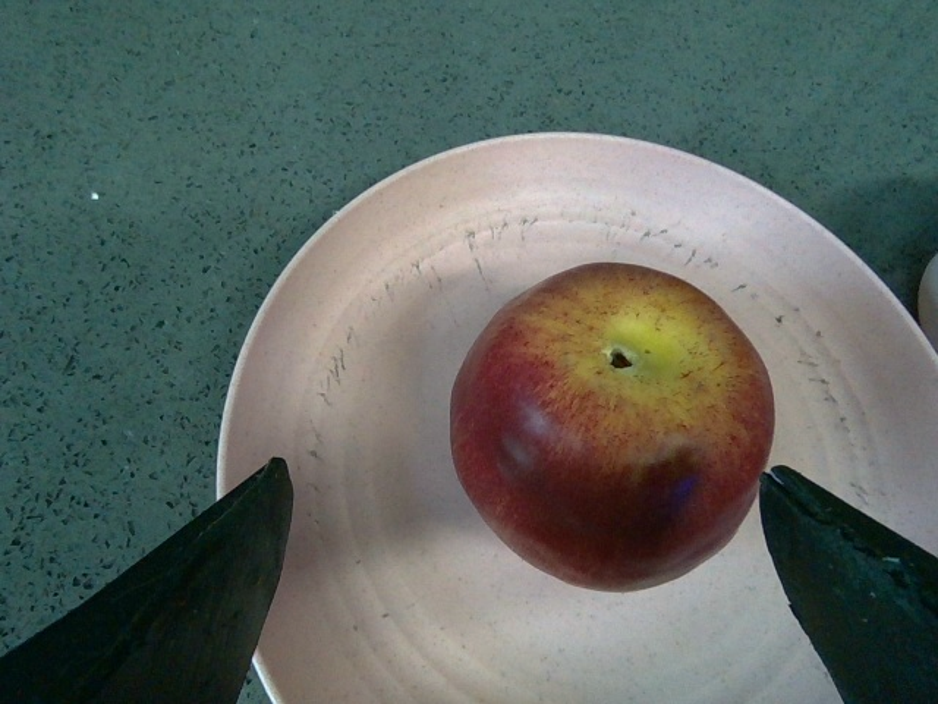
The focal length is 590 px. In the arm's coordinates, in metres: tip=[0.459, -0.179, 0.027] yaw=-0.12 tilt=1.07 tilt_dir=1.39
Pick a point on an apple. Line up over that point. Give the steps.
Apple: pixel (613, 404)
Going straight down, the gripper lands at: (460, 574)
Error right in the image ≈ 0.021 m
Error up in the image ≈ 0.020 m
Image right, in the arm's axes = (cos(yaw), sin(yaw)) = (cos(-0.12), sin(-0.12)) = (0.993, -0.120)
Image up, in the arm's axes = (-sin(yaw), cos(yaw)) = (0.120, 0.993)
Move = error right * image right + error up * image up = 0.021 * (0.993, -0.120) + 0.020 * (0.120, 0.993) = (0.023, 0.017) m
Target = tip + move = (0.459, -0.179) + (0.023, 0.017) = (0.482, -0.162) m
Distance to move = sqrt(0.023^2 + 0.017^2) = 0.029 m
Lined up before the move (within 0.02 m)? 0.029 >= 0.02, so no
